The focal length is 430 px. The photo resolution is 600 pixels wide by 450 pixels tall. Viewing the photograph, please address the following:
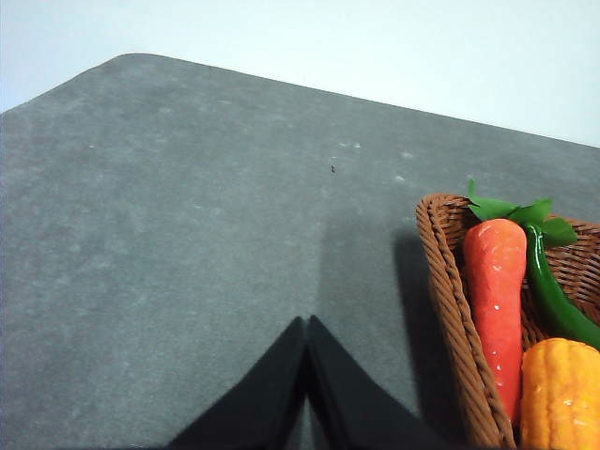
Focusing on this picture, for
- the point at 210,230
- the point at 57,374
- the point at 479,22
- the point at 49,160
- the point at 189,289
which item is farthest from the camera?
the point at 479,22

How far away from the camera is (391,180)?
48.8 centimetres

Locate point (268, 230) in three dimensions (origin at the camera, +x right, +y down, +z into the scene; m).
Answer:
(-0.027, 0.005, 0.366)

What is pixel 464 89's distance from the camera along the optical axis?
70.8 cm

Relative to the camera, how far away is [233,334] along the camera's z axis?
0.27 meters

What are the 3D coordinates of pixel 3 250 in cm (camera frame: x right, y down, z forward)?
(-20.0, 1.7, 29.4)

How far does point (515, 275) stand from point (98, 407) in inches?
10.01

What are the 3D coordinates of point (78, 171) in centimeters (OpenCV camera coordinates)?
(-19.7, -4.8, 38.8)

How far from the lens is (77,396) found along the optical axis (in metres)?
0.22

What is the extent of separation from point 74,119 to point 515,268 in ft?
1.49

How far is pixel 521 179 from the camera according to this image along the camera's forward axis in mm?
559

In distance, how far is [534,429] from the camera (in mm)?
195

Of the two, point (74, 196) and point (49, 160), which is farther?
point (49, 160)

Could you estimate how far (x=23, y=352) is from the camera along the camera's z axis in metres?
0.23

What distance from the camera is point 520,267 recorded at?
0.28 meters

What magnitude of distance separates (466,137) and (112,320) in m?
0.58

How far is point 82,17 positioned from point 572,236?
29.37 inches

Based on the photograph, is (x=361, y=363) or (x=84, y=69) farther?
(x=84, y=69)

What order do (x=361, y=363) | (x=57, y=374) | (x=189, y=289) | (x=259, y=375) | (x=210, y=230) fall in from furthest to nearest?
(x=210, y=230) → (x=189, y=289) → (x=361, y=363) → (x=57, y=374) → (x=259, y=375)

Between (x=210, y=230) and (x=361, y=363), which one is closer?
(x=361, y=363)

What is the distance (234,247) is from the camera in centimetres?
34.0

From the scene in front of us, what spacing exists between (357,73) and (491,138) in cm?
24.2

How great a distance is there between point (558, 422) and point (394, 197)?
0.959 feet
